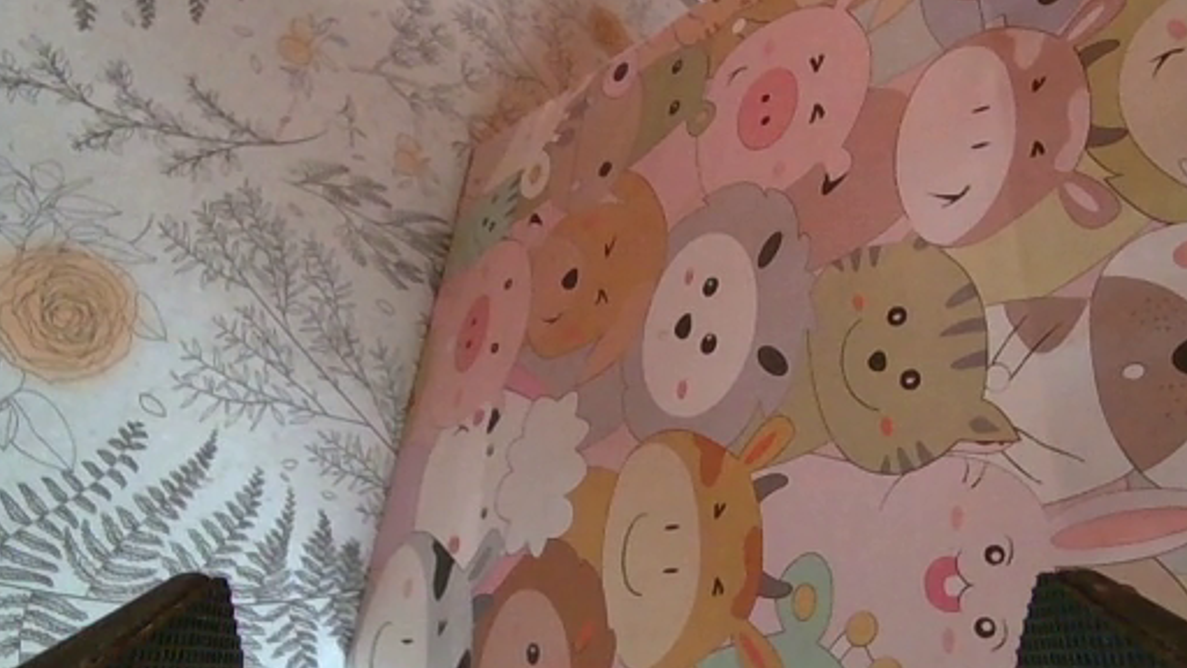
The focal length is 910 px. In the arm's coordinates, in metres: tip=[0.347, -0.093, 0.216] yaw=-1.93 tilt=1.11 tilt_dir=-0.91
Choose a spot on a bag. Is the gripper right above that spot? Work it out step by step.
Bag: at (916, 288)
Spot straight below the gripper: (46, 660)
Error right in the image ≈ 0.096 m
Error up in the image ≈ 0.071 m
Image right, in the arm's axes = (cos(yaw), sin(yaw)) = (cos(-1.93), sin(-1.93)) = (-0.352, -0.936)
Image up, in the arm's axes = (-sin(yaw), cos(yaw)) = (0.936, -0.352)
Move = error right × image right + error up × image up = 0.096 × (-0.352, -0.936) + 0.071 × (0.936, -0.352) = (0.033, -0.115) m
New position = tip + move = (0.347, -0.093) + (0.033, -0.115) = (0.380, -0.208) m
Length of the move = √(0.033² + (-0.115)²) = 0.120 m
Lined up (within 0.02 m)? 0.120 ≥ 0.02, so no
